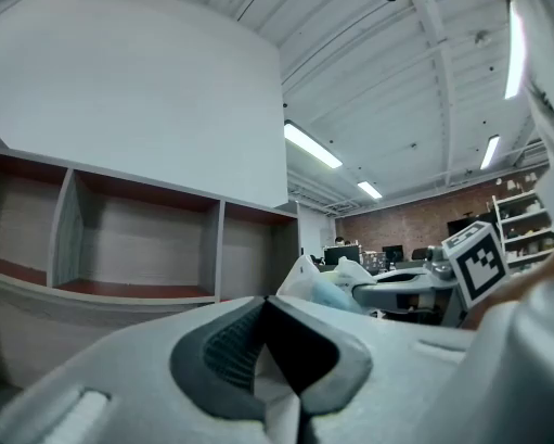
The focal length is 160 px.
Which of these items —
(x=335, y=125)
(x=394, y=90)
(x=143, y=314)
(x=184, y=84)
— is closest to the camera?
(x=143, y=314)

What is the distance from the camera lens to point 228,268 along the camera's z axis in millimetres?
464

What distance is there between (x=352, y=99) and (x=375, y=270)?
2.351 metres

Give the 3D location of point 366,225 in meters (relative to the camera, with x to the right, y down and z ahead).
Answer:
(2.873, 0.108, 4.900)

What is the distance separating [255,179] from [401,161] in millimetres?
3581

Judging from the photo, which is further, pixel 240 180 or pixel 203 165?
pixel 240 180

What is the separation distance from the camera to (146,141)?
351 mm

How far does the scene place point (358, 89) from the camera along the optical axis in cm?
147.1

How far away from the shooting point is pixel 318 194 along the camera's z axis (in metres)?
4.299

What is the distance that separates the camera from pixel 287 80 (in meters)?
1.417

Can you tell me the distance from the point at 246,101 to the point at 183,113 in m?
0.323

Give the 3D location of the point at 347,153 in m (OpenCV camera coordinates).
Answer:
(1.270, -1.217, 2.696)

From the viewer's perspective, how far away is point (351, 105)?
1713 mm

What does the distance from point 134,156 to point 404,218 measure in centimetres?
563.0

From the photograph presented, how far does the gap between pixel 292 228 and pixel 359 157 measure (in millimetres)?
2988

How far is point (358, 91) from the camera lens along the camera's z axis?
1.501 meters

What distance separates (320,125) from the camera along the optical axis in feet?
6.812

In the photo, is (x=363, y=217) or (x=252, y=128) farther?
(x=363, y=217)

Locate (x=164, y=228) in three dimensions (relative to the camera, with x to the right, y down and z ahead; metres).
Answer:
(-0.285, 0.017, 0.361)

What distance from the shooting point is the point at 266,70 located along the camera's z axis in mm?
800

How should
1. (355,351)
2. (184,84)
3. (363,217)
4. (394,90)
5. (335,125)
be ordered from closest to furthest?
1. (355,351)
2. (184,84)
3. (394,90)
4. (335,125)
5. (363,217)

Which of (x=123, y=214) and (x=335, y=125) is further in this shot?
(x=335, y=125)

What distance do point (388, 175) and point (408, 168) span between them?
1.530 ft
